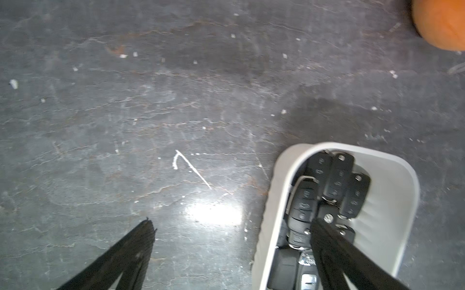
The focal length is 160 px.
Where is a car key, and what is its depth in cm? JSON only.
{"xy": [356, 192], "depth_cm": 22.9}
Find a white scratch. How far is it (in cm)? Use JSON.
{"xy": [178, 153], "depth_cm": 21.9}
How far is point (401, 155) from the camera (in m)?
0.252
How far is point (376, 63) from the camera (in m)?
0.230
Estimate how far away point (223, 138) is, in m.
0.222
